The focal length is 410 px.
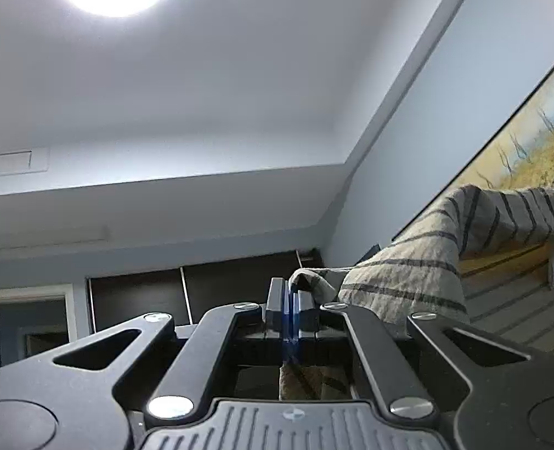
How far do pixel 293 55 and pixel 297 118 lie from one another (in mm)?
413

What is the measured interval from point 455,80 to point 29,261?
8.209 ft

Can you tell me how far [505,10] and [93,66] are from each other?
4.814ft

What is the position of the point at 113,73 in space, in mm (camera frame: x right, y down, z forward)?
(-650, -584, 1458)

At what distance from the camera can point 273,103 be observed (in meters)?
1.860

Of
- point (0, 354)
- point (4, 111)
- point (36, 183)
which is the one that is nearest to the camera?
point (4, 111)

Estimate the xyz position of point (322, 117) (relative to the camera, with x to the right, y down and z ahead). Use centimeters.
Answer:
(23.0, -54.3, 202.9)

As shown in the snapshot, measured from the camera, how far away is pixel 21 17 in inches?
43.01

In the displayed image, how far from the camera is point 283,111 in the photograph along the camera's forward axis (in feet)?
6.293

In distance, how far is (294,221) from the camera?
2641mm

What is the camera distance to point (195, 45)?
145.7cm

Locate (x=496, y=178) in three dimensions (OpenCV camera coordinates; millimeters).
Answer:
(692, -139, 1166)

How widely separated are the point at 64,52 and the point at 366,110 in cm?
126.5

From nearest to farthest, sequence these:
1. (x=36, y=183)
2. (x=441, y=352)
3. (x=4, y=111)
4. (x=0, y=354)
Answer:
1. (x=441, y=352)
2. (x=4, y=111)
3. (x=36, y=183)
4. (x=0, y=354)

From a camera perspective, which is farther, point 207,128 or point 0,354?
point 0,354

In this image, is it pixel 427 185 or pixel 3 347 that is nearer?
pixel 427 185

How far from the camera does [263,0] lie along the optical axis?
133.7 cm

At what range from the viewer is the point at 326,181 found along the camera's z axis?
7.414 feet

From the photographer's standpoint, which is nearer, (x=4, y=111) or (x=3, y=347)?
(x=4, y=111)

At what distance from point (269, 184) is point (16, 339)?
2.017 metres

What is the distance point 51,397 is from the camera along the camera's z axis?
0.057m

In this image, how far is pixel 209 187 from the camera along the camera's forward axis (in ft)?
6.665

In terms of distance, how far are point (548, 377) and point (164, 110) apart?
1829mm
